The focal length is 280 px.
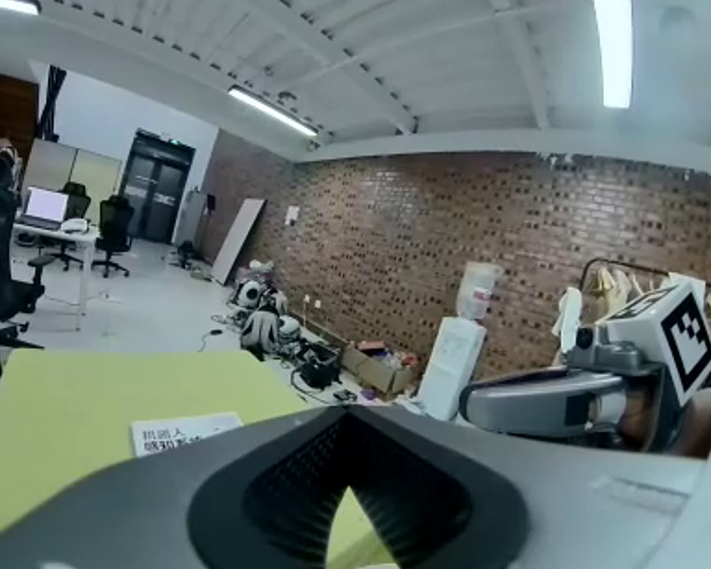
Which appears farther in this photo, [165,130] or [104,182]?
[165,130]

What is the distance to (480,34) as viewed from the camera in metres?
1.538

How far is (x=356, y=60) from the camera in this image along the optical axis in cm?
197.9

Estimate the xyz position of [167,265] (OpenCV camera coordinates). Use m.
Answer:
(-3.654, -0.340, 4.800)

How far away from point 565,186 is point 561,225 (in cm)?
34.4

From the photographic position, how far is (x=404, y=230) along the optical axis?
2997 mm

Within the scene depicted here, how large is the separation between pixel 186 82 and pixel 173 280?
9.539ft

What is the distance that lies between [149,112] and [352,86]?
4848 mm

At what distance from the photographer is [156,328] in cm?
224.5

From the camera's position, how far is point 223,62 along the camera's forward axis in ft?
8.118

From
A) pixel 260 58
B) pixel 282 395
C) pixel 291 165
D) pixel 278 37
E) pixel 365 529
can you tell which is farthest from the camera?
pixel 291 165

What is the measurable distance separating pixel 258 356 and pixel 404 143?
2851 millimetres

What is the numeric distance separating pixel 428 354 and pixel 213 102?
4.140m

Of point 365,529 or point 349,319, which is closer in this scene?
point 365,529

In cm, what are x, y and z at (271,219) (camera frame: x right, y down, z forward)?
(-148.6, -114.9, 474.1)

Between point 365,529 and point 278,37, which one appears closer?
point 365,529

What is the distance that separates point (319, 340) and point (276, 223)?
7.380ft

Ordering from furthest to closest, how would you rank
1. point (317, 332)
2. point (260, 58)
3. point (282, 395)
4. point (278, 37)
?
point (317, 332), point (260, 58), point (278, 37), point (282, 395)

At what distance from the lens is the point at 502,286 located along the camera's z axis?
7.513ft

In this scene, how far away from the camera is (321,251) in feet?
12.458

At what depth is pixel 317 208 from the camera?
3.989 metres

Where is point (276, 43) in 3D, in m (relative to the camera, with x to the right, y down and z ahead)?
(-0.729, -2.306, 2.102)

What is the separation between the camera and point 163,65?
2.268 meters
